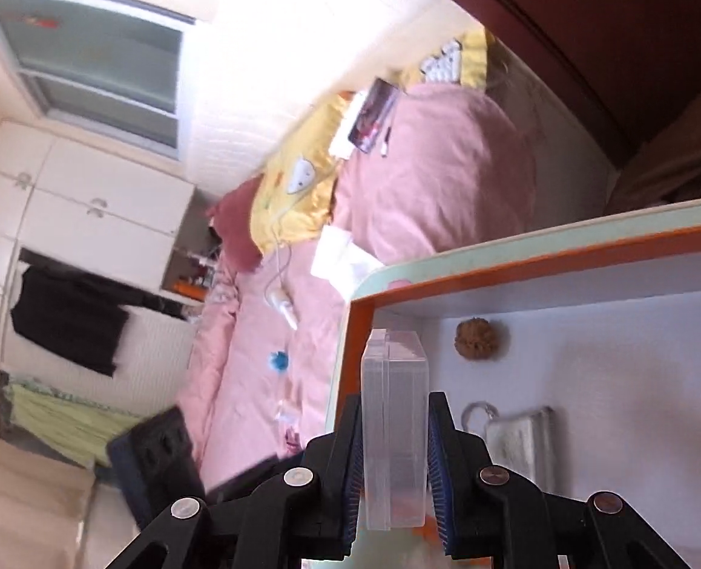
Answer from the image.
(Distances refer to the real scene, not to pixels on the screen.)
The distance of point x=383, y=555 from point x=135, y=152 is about 216.6 cm.
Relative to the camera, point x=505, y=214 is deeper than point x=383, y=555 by 26.7 cm.
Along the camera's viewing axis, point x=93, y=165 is 166.1 cm out.
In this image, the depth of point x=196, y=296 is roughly 204.6 cm.
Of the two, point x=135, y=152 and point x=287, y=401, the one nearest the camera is point x=287, y=401.
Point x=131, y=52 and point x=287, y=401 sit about 116.8 cm from each other.
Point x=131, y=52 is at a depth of 88.0 cm.
